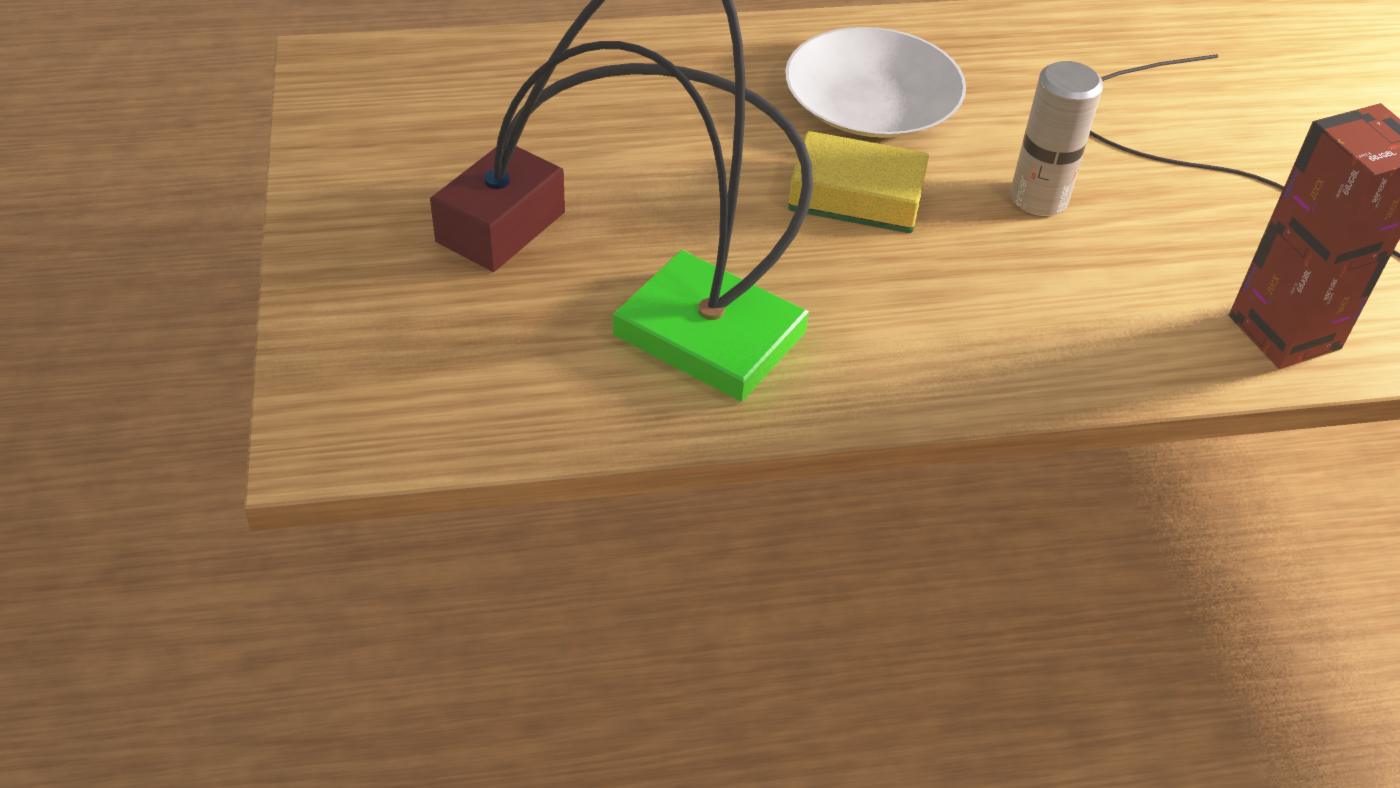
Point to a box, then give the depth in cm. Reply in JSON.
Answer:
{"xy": [1325, 238], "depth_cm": 109.0}

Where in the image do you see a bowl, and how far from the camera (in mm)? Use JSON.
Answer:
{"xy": [875, 81], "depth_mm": 1418}

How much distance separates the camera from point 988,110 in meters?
1.401

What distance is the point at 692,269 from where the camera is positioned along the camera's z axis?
119.0 cm

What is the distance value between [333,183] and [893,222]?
497 millimetres

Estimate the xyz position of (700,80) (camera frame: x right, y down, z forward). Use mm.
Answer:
(0, -249, 1150)

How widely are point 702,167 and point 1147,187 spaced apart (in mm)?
409

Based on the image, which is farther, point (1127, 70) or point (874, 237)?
point (1127, 70)

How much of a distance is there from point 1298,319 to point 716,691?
84.2cm

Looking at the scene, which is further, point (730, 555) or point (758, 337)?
point (730, 555)

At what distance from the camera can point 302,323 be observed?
1168 mm

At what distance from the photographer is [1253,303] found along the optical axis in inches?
46.62

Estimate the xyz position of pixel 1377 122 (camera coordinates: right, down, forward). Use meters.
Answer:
(0.501, -0.201, 1.070)

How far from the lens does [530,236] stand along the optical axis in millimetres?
1239

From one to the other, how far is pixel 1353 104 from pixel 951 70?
40.6 cm

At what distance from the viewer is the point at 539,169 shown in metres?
1.229

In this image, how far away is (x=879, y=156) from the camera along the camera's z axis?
1.286m

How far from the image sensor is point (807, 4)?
2725 mm

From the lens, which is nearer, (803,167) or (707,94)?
(803,167)
